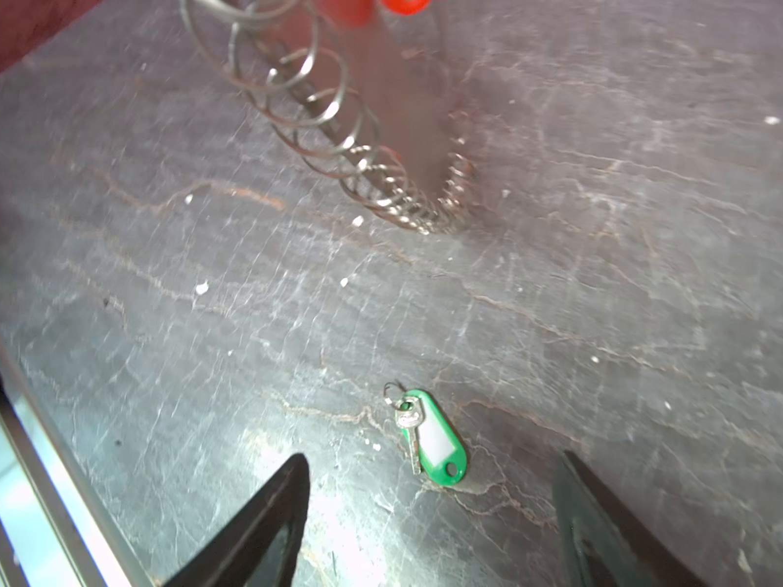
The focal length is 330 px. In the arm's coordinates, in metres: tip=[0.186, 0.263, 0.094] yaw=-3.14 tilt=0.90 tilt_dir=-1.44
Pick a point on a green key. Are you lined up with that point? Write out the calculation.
Green key: at (435, 436)
Going straight down, the gripper lands at: (448, 460)
Gap right in the picture ≈ -0.007 m
Gap up in the picture ≈ 0.010 m
Picture right, in the arm's axes = (cos(yaw), sin(yaw)) = (cos(-3.14), sin(-3.14)) = (-1.000, -0.002)
Picture up, in the arm's axes = (-sin(yaw), cos(yaw)) = (0.002, -1.000)
Move = gap right × picture right + gap up × picture up = -0.007 × (-1.000, -0.002) + 0.010 × (0.002, -1.000) = (0.007, -0.010) m
Goal = tip + move = (0.186, 0.263) + (0.007, -0.010) = (0.193, 0.253) m
Length of the move = √(0.007² + (-0.010)²) = 0.012 m
Lined up (within 0.02 m)? 0.012 < 0.02, so yes
